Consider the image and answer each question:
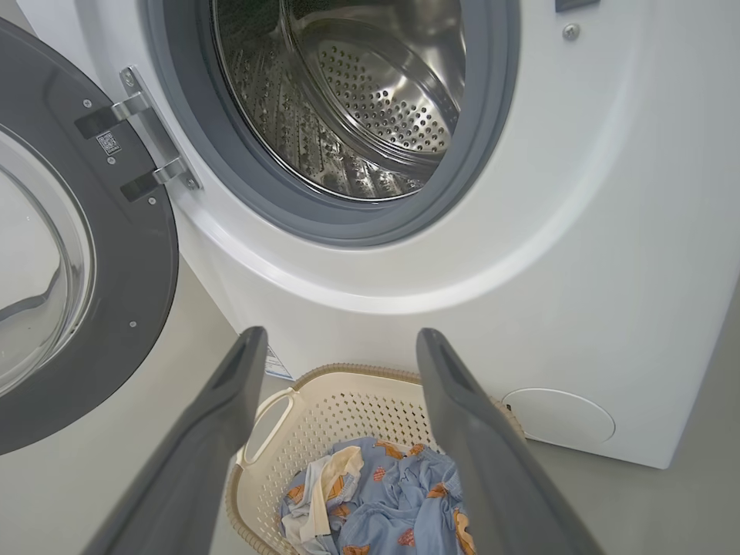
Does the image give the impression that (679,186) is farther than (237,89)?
No

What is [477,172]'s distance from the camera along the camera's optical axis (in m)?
0.301

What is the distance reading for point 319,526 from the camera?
0.401 meters

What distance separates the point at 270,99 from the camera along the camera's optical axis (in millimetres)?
482

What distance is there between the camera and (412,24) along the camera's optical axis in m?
0.537

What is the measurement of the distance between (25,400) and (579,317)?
1.825ft

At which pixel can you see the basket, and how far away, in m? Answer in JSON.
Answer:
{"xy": [339, 409], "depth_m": 0.520}

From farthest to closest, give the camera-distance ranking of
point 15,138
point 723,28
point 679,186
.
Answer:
point 15,138
point 679,186
point 723,28

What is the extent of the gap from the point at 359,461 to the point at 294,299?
214mm

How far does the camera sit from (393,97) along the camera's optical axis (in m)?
0.591

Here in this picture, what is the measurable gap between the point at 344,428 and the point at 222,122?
42.0 centimetres

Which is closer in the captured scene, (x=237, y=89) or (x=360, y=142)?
(x=237, y=89)

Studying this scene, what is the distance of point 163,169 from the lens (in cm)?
40.0

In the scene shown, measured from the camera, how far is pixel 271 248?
457 millimetres

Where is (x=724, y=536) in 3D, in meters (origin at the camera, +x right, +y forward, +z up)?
(0.332, 0.368, -0.243)

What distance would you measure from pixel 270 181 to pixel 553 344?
327mm

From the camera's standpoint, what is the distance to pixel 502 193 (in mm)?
303

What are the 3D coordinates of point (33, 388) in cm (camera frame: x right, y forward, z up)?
(-36.9, 37.2, -12.2)
